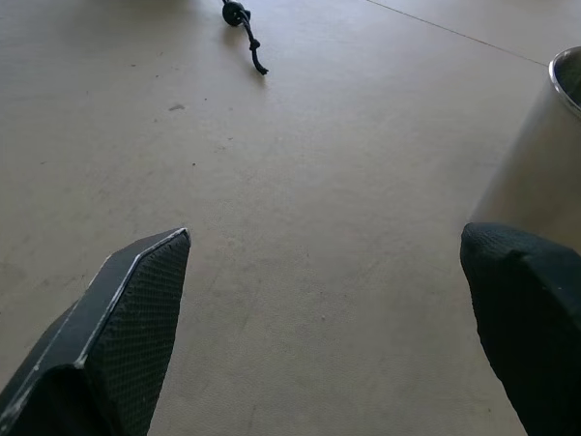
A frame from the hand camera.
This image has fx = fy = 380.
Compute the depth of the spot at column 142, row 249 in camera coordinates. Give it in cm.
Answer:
7.7 cm
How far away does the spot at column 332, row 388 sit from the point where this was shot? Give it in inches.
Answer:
5.0 in
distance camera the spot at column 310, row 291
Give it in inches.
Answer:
5.8 in
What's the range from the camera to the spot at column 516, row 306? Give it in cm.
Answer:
7.2 cm
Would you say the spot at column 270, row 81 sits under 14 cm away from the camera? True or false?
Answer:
false
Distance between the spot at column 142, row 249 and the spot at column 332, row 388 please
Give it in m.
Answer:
0.083 m
